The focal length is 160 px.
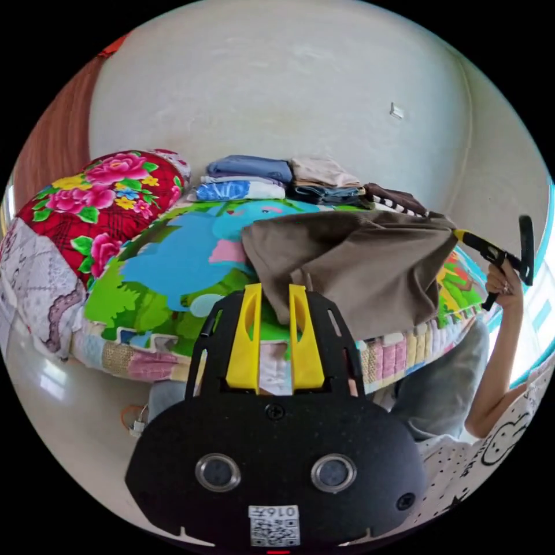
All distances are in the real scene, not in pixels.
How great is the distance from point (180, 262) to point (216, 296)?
5.80 inches

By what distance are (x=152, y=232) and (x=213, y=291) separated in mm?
375

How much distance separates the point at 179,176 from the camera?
0.64m

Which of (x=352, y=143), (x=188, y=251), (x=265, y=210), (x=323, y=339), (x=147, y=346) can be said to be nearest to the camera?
(x=323, y=339)

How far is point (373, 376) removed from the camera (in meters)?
0.24

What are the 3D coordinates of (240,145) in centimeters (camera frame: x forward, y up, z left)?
(77.7, 84.4, 24.7)

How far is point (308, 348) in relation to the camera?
7.3 cm

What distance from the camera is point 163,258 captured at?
1.091ft

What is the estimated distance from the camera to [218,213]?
1.837 feet

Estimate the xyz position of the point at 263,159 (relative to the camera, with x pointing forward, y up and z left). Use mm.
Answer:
(778, 711, 101)

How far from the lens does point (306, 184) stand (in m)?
0.67

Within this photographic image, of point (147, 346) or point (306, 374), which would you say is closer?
point (306, 374)

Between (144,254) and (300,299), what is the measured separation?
1.457 feet

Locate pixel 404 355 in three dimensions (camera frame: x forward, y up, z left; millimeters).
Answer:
(254, -149, -254)

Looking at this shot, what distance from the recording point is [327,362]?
0.07 m

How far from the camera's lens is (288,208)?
642 millimetres

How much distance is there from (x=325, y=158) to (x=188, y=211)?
923 mm

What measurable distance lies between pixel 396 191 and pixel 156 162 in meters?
1.45

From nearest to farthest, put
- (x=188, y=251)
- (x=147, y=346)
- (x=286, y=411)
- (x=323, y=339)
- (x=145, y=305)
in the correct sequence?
(x=286, y=411), (x=323, y=339), (x=147, y=346), (x=145, y=305), (x=188, y=251)

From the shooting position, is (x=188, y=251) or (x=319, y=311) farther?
(x=188, y=251)

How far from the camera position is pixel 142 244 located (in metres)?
0.36

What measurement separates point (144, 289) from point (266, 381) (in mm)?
289

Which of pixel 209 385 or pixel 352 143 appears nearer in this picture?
pixel 209 385
